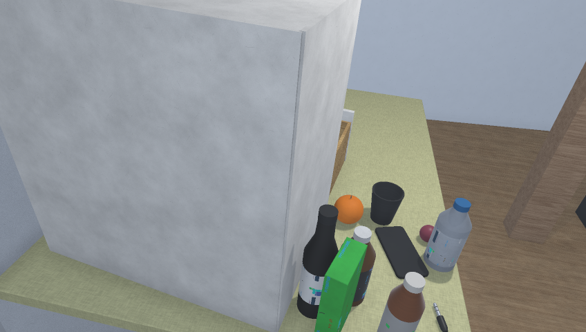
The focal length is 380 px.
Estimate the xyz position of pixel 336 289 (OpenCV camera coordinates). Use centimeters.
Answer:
(6.4, 18.1, 56.2)

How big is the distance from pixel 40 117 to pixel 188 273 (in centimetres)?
33.5

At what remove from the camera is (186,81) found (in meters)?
0.450

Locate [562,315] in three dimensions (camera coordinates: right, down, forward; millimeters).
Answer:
(1164, 644, 1651)

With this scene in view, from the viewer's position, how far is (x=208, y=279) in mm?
643

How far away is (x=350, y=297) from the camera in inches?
25.11

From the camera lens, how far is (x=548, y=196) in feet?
6.090

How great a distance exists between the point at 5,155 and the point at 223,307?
18.63 inches

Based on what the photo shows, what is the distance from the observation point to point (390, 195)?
36.45 inches

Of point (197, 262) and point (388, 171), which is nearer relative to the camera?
point (197, 262)

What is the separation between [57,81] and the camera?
520 millimetres

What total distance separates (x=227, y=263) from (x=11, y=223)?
0.443 metres

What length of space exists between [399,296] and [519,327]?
134.8cm

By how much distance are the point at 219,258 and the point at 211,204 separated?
0.108 m

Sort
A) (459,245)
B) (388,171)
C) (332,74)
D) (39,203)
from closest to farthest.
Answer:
(332,74)
(39,203)
(459,245)
(388,171)

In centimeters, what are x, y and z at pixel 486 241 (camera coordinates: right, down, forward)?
(100.9, 39.5, 199.6)

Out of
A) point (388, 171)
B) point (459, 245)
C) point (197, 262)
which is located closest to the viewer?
point (197, 262)

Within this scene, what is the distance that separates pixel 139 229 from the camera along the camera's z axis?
2.077ft

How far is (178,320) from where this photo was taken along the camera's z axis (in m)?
0.667

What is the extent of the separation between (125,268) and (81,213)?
5.17 inches

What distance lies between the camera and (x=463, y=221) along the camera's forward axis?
0.740m
